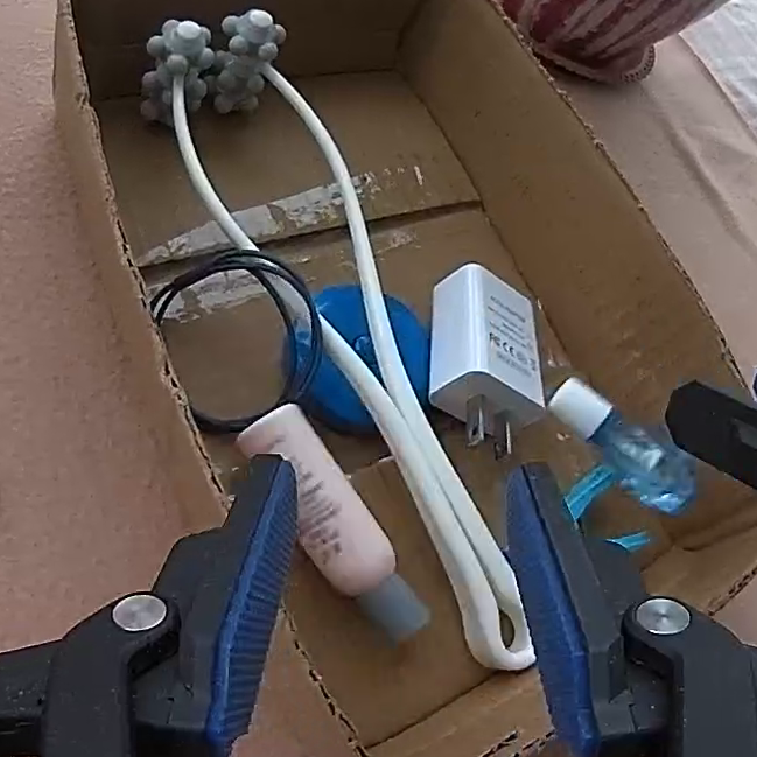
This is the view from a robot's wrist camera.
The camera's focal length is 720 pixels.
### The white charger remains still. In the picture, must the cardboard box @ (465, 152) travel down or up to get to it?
down

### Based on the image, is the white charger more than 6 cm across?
no

